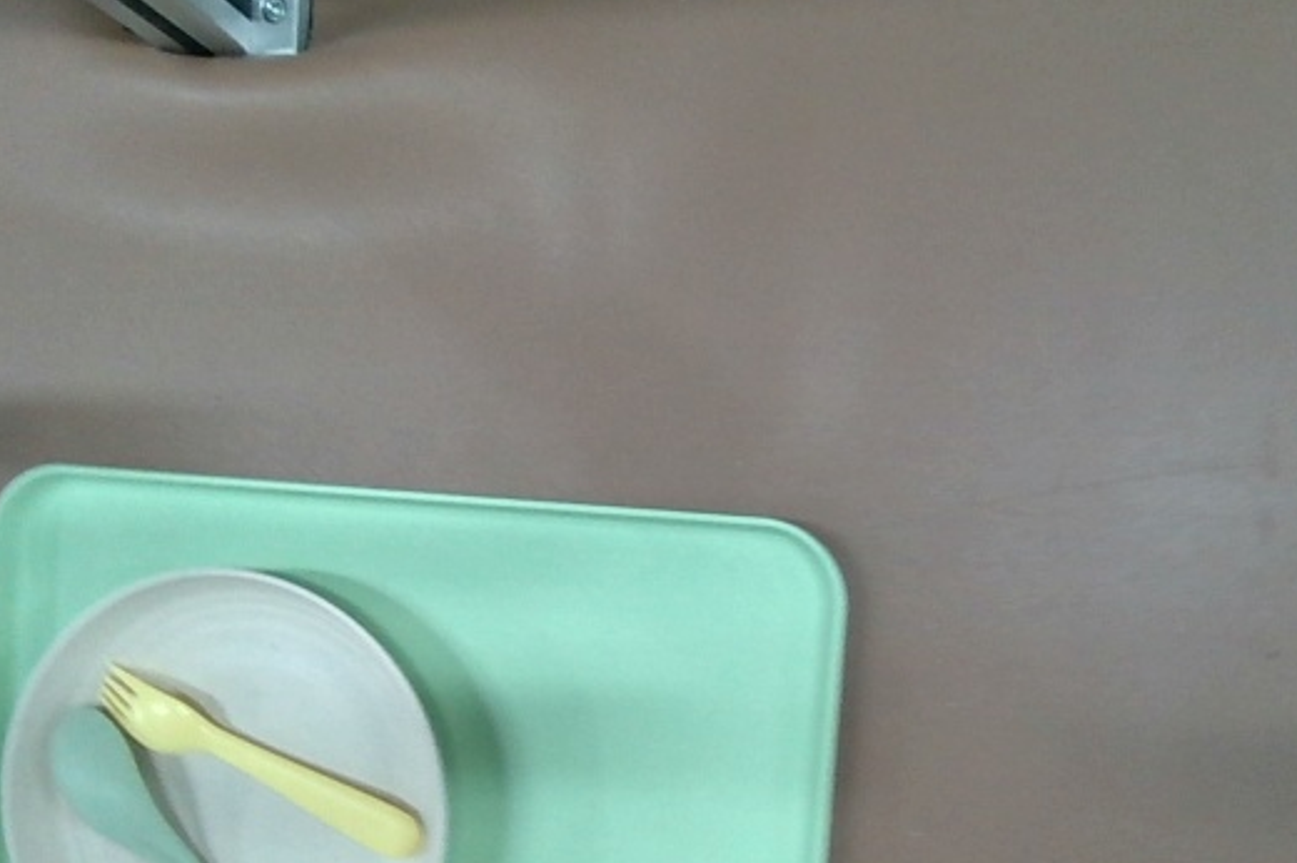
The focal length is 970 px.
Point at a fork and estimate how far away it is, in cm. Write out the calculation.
Position in the image: (160, 719)
Endpoints: (101, 690), (420, 849)
Size in the image = sqrt((420 - 101)**2 + (849 - 690)**2) = 356 px
Actual size ~ 15.7 cm
Distance from the camera = focal length * actual size / size in the image = 970 * 15.7 / 356 = 42.8 cm
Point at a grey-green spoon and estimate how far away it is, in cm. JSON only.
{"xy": [98, 776], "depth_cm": 39.9}
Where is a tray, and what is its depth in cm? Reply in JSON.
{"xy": [624, 672], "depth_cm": 40.1}
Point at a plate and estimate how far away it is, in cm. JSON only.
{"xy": [260, 647], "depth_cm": 41.4}
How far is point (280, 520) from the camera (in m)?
0.42
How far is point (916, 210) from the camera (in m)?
0.39
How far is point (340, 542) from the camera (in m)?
0.41
